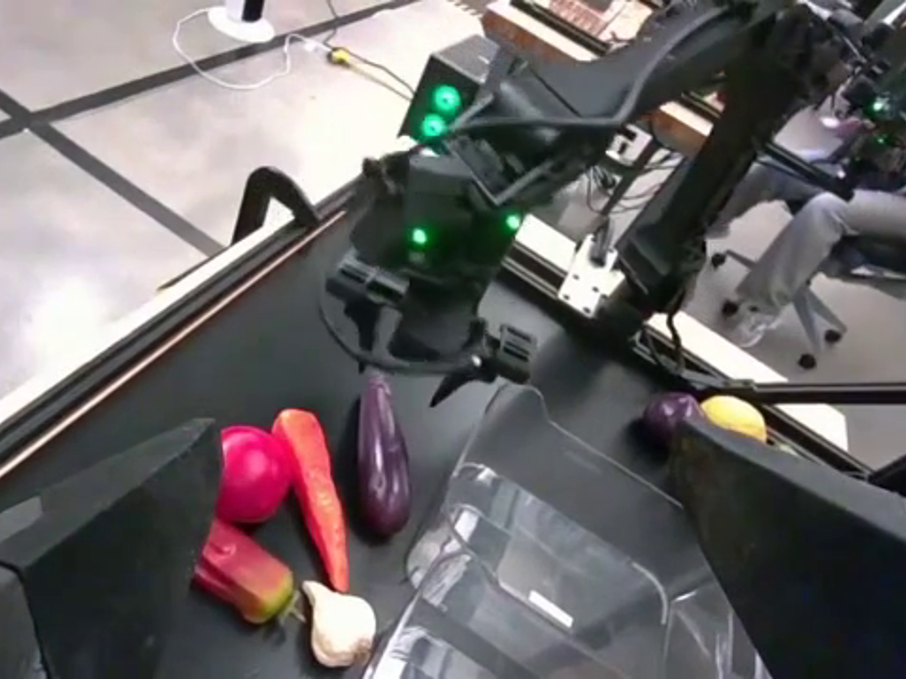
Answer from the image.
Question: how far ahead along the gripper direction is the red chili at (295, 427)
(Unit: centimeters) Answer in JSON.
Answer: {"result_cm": 33.9}

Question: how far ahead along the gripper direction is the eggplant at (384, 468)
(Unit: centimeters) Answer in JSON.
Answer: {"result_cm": 33.7}

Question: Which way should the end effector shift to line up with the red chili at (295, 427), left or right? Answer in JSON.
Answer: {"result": "left"}

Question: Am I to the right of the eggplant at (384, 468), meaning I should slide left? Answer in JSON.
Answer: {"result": true}

